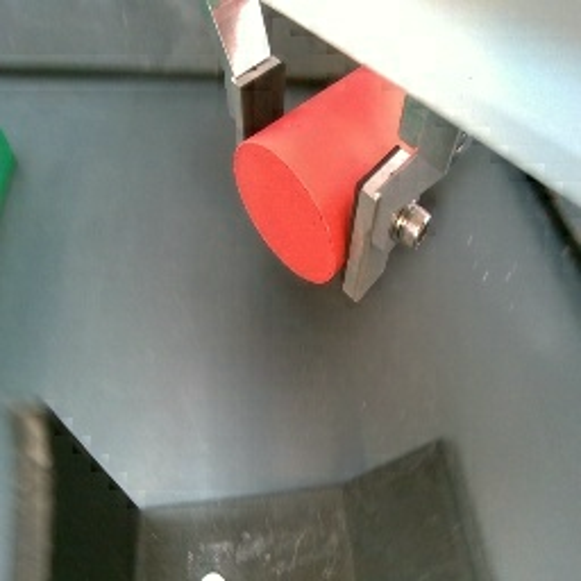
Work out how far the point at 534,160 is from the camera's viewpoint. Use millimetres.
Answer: 62 millimetres
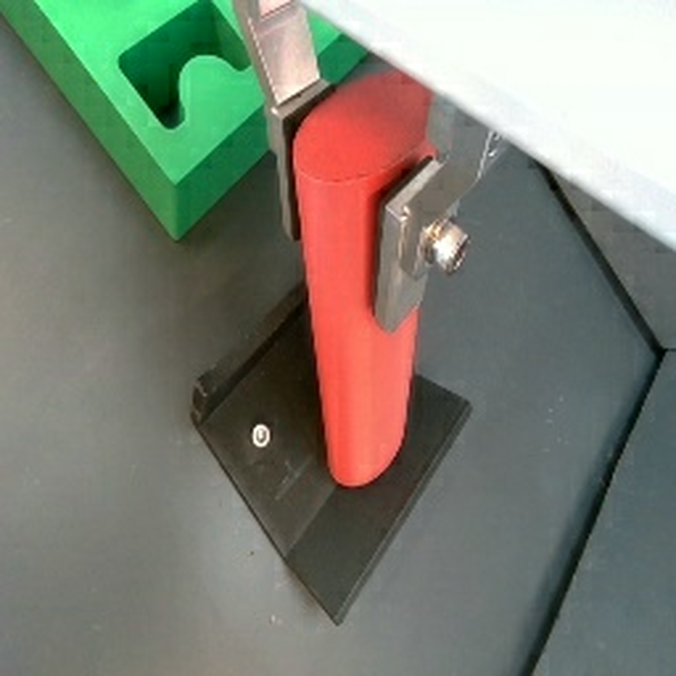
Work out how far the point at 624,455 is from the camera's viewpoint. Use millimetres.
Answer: 314 millimetres
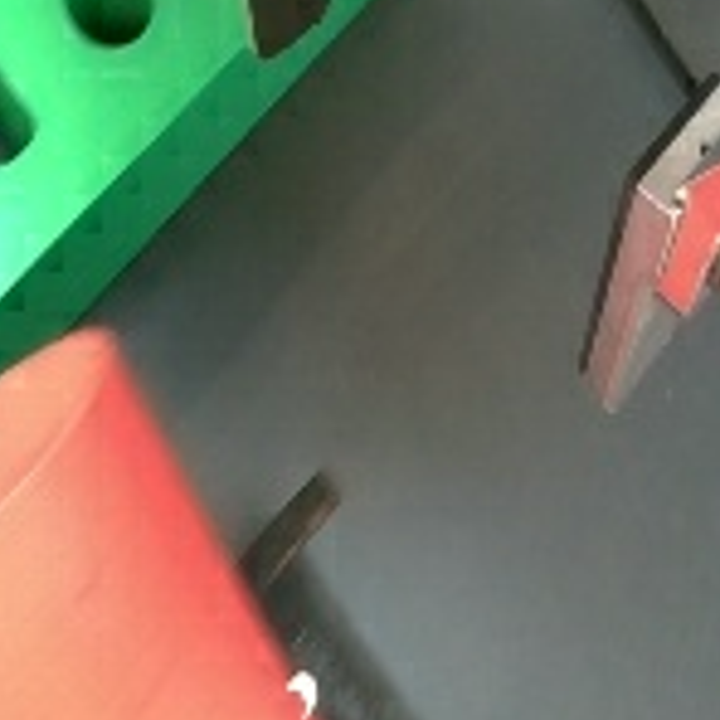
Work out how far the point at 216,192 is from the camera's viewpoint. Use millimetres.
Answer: 244 millimetres
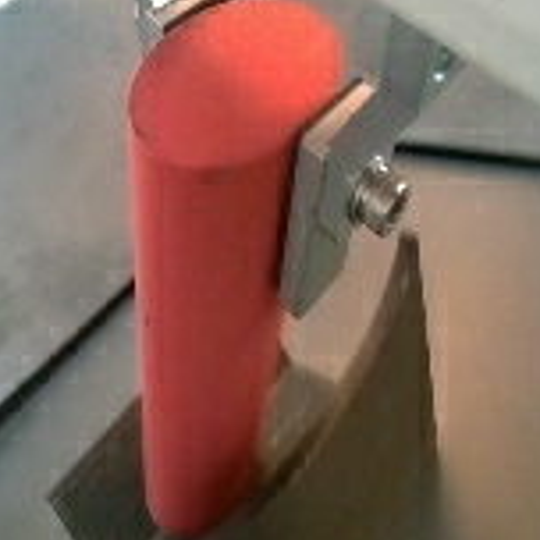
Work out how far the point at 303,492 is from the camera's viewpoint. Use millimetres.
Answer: 167 millimetres
